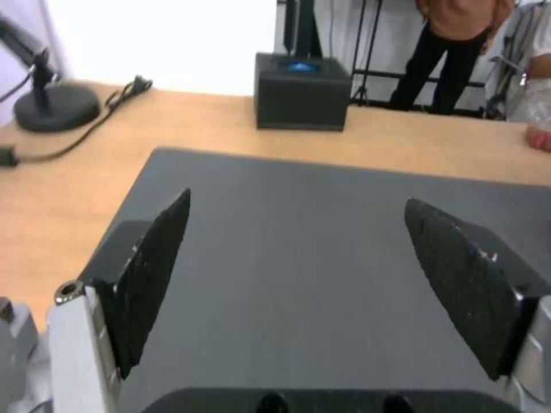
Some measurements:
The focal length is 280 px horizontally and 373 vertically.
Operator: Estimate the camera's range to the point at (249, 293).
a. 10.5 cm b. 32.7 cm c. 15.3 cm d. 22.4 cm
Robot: b. 32.7 cm
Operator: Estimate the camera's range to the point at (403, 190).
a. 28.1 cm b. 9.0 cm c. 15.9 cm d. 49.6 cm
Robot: d. 49.6 cm
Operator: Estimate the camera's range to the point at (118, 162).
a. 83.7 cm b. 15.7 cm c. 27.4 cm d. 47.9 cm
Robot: d. 47.9 cm
